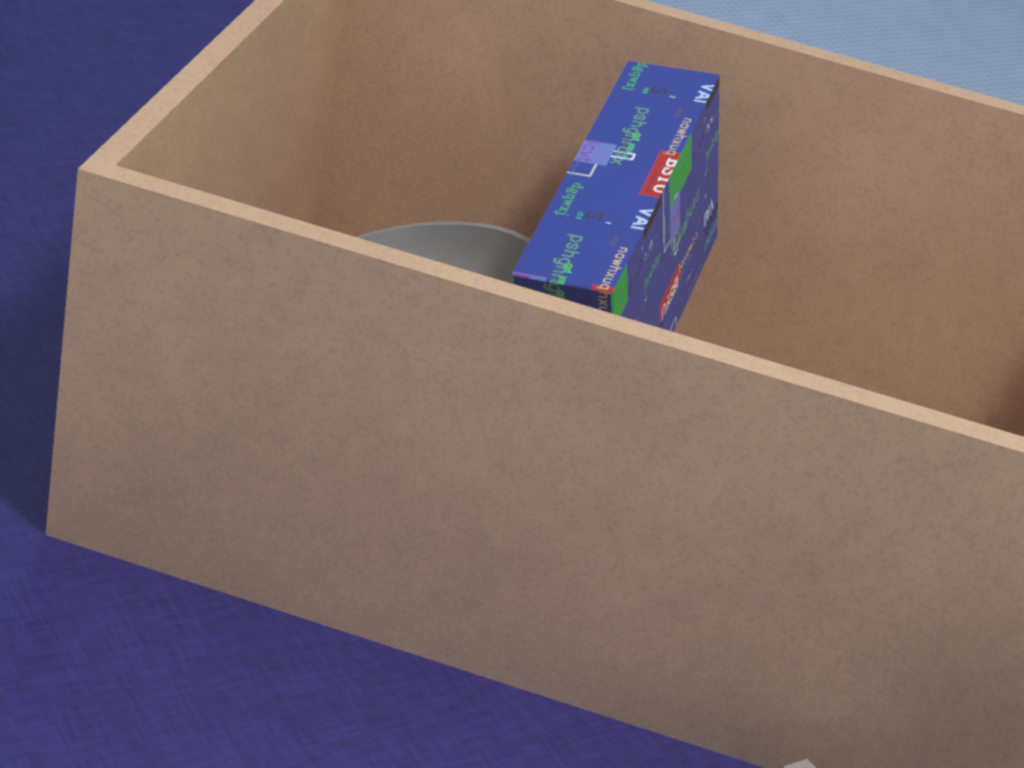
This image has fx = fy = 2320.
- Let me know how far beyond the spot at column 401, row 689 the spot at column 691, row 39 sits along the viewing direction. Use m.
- 0.17m
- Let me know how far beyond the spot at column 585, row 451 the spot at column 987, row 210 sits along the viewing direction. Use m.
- 0.22m
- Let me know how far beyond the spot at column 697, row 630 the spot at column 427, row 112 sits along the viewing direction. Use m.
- 0.25m
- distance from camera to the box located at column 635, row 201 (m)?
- 0.97m
